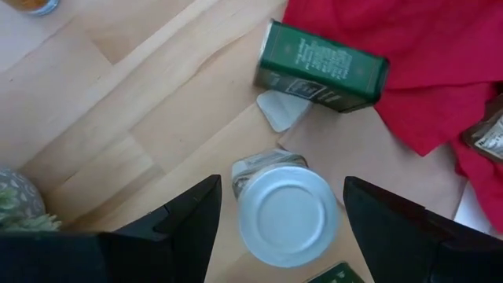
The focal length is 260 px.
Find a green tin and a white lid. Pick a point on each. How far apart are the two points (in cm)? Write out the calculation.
Green tin: pixel (322, 67), depth ≈ 15.9 cm
White lid: pixel (287, 212), depth ≈ 10.6 cm
Offset across the image ≈ 8.2 cm
Depth offset = 15.9 − 10.6 = 5.3 cm
Distance = √(offset across the image² + depth offset²) = √(8.2² + 5.3²) = 9.8 cm
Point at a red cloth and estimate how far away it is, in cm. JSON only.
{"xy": [409, 47], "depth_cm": 20.6}
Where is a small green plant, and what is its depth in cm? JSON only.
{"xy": [16, 206], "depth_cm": 15.9}
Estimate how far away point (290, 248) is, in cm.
10.6
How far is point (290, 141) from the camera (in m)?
0.22
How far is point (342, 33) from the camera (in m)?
0.20
